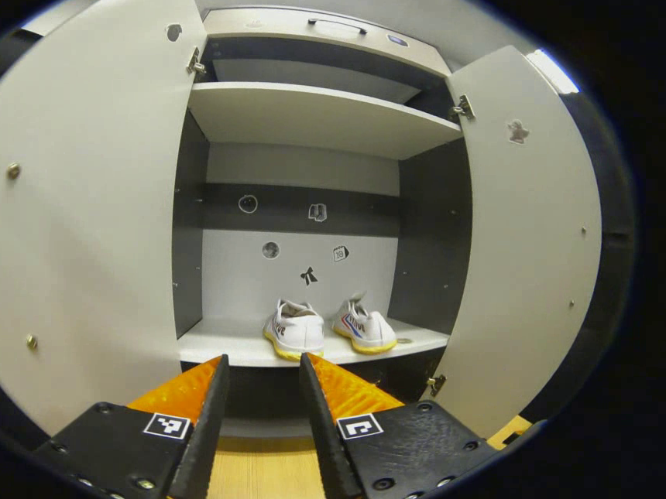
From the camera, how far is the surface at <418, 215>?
~53.8cm
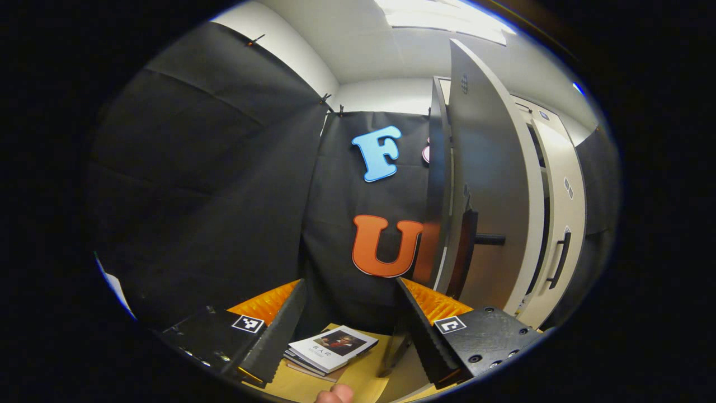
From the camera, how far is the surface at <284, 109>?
~60.1cm
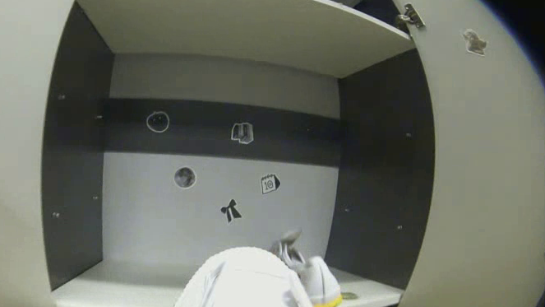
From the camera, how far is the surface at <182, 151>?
~46.2cm
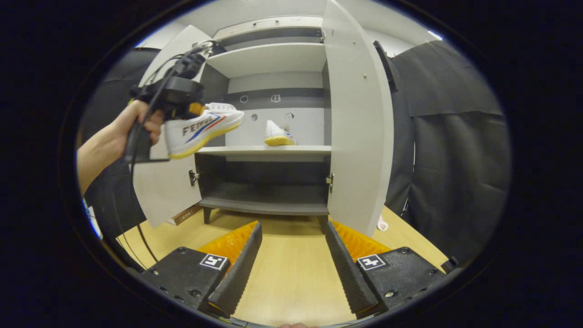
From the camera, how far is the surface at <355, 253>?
~8.1cm
